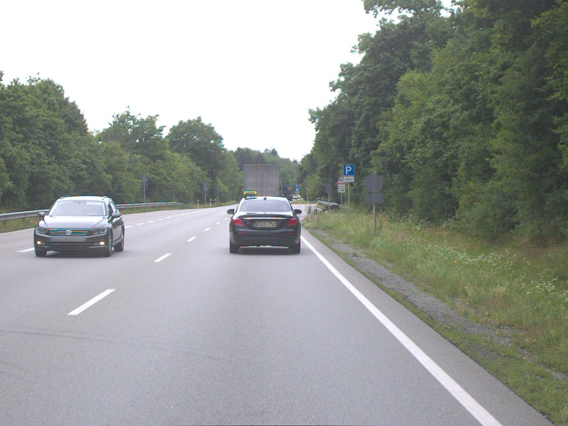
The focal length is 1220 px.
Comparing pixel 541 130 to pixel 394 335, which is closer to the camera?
pixel 394 335

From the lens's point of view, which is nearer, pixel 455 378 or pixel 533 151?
pixel 455 378

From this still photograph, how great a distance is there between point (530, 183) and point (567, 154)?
219 cm

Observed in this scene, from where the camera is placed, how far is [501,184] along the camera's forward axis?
3822 centimetres

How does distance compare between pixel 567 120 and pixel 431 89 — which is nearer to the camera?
pixel 567 120

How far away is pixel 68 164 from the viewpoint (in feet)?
255

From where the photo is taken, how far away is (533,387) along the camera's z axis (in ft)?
31.7

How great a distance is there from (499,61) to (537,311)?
2828 centimetres

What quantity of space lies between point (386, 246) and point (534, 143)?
5.01m

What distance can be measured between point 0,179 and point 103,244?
3792 cm

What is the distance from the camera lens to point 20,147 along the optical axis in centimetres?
7155

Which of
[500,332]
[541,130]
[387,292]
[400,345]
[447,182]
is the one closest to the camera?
[400,345]

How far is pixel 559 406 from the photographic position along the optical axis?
28.4 feet

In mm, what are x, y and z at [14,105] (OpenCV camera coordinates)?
(-17208, -6824, 77252)

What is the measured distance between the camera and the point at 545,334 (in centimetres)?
1274

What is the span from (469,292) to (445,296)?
1.46 feet

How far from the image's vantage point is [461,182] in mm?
54412

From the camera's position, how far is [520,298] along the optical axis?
17135 millimetres

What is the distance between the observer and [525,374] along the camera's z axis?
10.5 m

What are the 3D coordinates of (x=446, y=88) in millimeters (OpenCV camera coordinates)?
(7757, -5894, 58141)

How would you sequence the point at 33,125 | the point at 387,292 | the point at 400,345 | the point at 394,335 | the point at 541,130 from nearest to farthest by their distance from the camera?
1. the point at 400,345
2. the point at 394,335
3. the point at 387,292
4. the point at 541,130
5. the point at 33,125

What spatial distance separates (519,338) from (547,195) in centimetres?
1839

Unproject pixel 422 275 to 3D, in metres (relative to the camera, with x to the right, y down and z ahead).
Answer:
(2.66, 1.19, 23.36)
